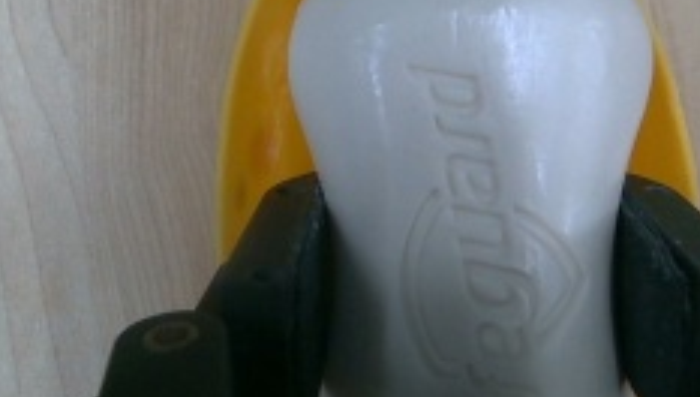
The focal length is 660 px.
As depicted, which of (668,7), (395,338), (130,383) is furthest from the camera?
(668,7)

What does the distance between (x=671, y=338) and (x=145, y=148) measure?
12.8cm

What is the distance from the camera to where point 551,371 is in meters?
0.08

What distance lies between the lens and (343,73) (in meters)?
0.09

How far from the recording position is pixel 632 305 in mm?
83

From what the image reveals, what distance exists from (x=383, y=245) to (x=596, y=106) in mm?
33

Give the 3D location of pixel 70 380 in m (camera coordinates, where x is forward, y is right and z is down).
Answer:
(0.165, -0.067, 0.044)

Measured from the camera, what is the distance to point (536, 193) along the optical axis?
81 mm

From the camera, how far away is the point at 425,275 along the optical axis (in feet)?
0.27

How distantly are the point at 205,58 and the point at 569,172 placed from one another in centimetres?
10.6

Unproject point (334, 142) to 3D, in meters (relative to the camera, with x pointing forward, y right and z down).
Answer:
(0.088, -0.002, -0.007)

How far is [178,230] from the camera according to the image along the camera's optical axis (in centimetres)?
16.2

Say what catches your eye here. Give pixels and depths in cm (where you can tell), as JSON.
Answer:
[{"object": "white bottle", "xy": [476, 269], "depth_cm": 8.1}, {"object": "glossy yellow plastic dish", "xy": [274, 28]}]

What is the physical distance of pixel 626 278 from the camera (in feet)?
0.28

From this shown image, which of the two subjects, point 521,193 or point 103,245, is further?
point 103,245

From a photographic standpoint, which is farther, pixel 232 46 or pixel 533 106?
pixel 232 46

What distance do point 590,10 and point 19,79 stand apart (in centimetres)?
14.0

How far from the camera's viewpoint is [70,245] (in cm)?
16.5
